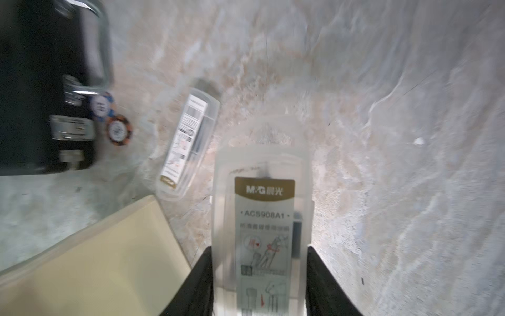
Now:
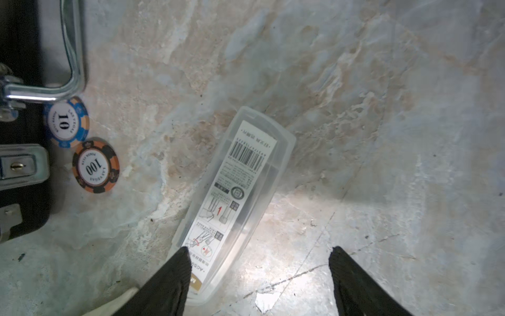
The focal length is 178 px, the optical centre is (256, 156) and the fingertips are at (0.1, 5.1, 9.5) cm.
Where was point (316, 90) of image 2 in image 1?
[231, 77]
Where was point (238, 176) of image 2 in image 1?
[190, 123]
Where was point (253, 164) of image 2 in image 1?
[197, 116]
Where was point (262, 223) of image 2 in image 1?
[209, 154]
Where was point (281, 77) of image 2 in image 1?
[213, 71]
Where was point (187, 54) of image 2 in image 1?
[164, 63]
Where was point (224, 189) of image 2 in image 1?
[183, 131]
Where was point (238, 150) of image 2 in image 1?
[189, 110]
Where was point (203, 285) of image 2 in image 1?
[177, 185]
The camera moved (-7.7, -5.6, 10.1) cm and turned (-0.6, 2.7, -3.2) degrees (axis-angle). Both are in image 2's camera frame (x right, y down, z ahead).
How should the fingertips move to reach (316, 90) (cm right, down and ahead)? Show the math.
In image 1: (231, 77)
Lens distortion: small
Corrected for the turn = (231, 77) rotated by (0.6, -2.7, 3.2) degrees = (227, 73)
Parallax in x = 227 - 316 = -89 px
Pixels from centre = 227 - 256 = -29 px
Depth = (focal length × move right - pixels from centre × move ahead) / parallax = (178 × (-7.7) - (-29) × 10.1) / (-89) = (-1370.6 - (-292.9)) / (-89) = -1077.7 / (-89) = 12.1 cm
Right of the camera ≈ 4.1 cm
Down from the camera ≈ -4.2 cm
Offset = (right, down, depth) - fingertips = (4.1, -4.2, 12.1) - (0.1, 5.1, 9.5) = (4.0, -9.3, 2.6) cm
Is that point where the fingertips would close? no
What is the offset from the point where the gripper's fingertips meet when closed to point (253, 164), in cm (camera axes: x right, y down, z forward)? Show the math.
In image 1: (197, 116)
Lens distortion: small
Corrected for the turn = (197, 116) rotated by (0.6, -2.7, 3.2) degrees = (190, 110)
Parallax in x = 190 - 253 = -63 px
Pixels from centre = 190 - 256 = -66 px
Depth = (focal length × move right - pixels from centre × move ahead) / parallax = (178 × (-7.7) - (-66) × 10.1) / (-63) = (-1370.6 - (-666.6)) / (-63) = -704 / (-63) = 11.2 cm
Right of the camera = (x - centre x) × depth / focal length = (253 - 256) × 11.2 / 178 = -0.2 cm
Down from the camera = (y - centre y) × depth / focal length = (164 - 156) × 11.2 / 178 = 0.5 cm
Offset = (right, down, depth) - fingertips = (-0.2, 0.5, 11.2) - (0.1, 5.1, 9.5) = (-0.3, -4.6, 1.7) cm
Is that point where the fingertips would close? no
